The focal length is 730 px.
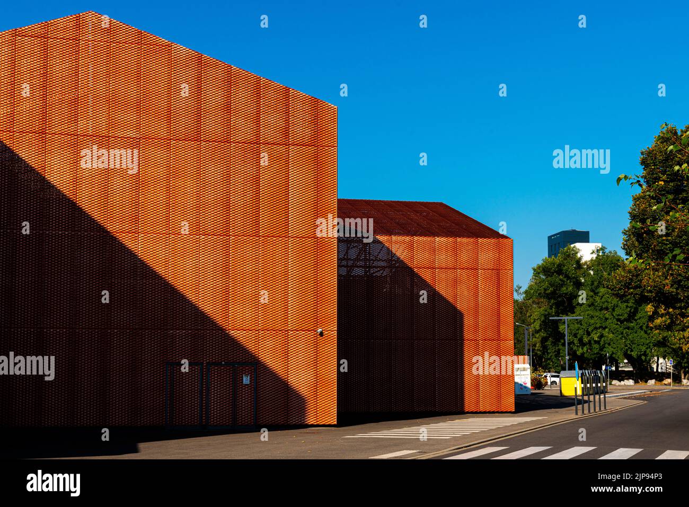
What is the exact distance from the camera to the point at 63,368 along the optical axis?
27375 mm

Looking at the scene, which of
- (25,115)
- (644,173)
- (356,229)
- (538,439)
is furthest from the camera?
(644,173)

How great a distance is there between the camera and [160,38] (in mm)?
29250

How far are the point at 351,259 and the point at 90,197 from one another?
1407 centimetres

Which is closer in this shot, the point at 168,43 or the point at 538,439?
the point at 538,439

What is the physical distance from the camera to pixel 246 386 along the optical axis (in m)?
28.4

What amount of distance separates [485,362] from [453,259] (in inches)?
221

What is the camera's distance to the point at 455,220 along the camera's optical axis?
43156mm

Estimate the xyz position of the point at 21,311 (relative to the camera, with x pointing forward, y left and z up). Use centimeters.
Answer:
(2753, 1223, -221)

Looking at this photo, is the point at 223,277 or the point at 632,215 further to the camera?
the point at 632,215

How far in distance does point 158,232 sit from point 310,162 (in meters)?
6.71

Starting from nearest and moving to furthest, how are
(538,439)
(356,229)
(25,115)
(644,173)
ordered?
(538,439), (25,115), (356,229), (644,173)

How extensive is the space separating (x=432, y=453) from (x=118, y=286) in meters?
15.0

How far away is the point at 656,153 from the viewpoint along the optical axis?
54.2m

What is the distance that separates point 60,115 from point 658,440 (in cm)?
2442

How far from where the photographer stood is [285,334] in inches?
1132

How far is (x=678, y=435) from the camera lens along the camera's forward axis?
953 inches

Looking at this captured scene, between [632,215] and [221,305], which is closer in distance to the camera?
[221,305]

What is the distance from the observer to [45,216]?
28.0 metres

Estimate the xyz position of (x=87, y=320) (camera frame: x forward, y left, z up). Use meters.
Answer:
(27.83, 9.84, -2.56)

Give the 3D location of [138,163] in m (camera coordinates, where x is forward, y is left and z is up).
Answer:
(28.72, 8.14, 3.54)

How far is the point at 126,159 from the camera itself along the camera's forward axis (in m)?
28.7

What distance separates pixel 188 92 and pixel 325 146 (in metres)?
5.93
